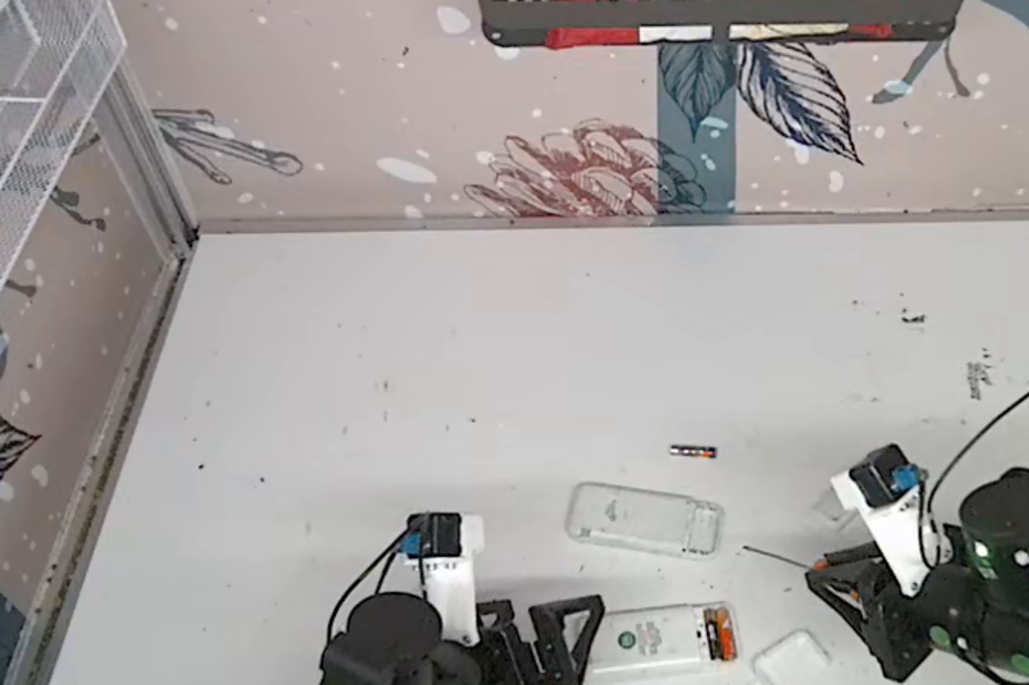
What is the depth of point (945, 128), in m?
1.20
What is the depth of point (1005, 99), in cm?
117.7
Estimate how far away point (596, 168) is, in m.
1.24
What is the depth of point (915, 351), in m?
1.12
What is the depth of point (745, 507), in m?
1.00
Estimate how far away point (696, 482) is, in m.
1.02
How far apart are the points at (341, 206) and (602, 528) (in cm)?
53.3
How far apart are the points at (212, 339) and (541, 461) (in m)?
0.39
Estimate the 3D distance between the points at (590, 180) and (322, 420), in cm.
39.6
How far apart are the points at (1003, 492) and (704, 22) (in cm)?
45.9
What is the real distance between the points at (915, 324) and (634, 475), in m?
0.34
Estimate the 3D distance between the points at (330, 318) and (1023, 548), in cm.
76.1
